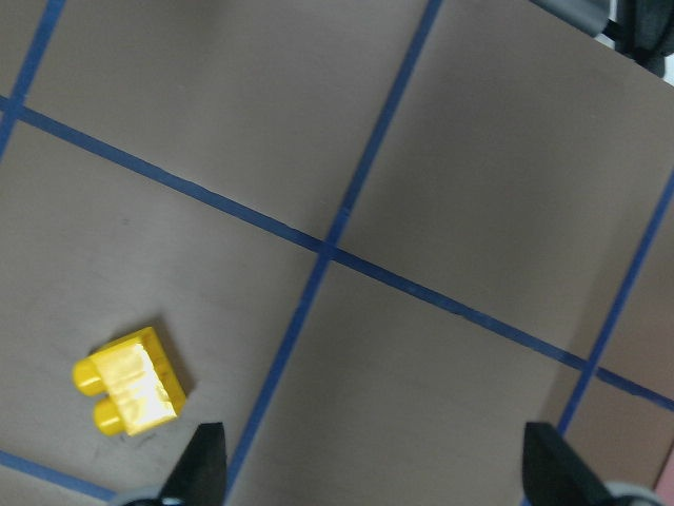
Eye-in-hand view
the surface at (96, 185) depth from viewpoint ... 352 mm
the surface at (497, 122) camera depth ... 384 mm
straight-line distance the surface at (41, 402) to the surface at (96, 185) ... 166 mm
